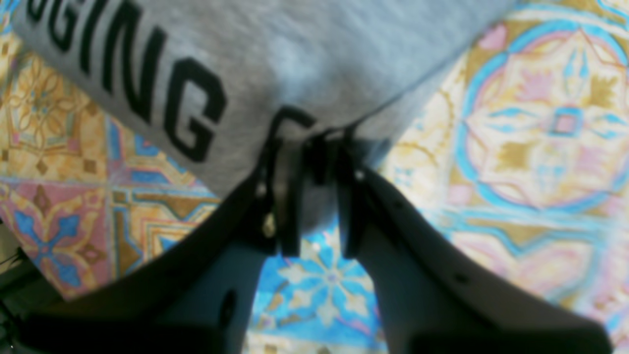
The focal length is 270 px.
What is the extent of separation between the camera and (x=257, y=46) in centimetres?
12.5

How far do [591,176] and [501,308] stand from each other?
0.123 meters

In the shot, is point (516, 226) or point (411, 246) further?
point (516, 226)

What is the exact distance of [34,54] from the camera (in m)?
0.143

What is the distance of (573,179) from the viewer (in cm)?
12.3

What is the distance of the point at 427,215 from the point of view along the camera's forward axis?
0.135 m

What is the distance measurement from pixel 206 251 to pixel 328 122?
0.079 m

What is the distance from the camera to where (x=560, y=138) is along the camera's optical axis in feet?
0.395

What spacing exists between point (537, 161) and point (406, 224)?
0.314ft

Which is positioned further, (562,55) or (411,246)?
(562,55)

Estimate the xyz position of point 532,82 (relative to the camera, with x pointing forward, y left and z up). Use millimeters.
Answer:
(117, -96, 42)

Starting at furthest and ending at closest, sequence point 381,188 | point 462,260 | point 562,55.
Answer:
1. point 562,55
2. point 381,188
3. point 462,260

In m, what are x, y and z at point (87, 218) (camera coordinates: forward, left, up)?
(0.158, 0.134, -0.024)

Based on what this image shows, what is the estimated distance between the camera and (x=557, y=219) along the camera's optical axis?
0.420ft

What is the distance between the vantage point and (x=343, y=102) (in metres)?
0.119

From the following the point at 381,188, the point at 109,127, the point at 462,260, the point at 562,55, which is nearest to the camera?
the point at 462,260

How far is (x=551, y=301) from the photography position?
0.449ft

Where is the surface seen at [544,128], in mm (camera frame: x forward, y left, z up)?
(120, -103, 22)

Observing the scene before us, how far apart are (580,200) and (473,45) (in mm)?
89

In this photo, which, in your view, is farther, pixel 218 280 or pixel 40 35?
pixel 40 35

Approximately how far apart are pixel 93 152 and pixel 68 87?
1.44 inches

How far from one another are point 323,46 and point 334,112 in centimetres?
2.8

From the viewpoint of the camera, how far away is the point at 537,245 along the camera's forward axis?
0.433ft
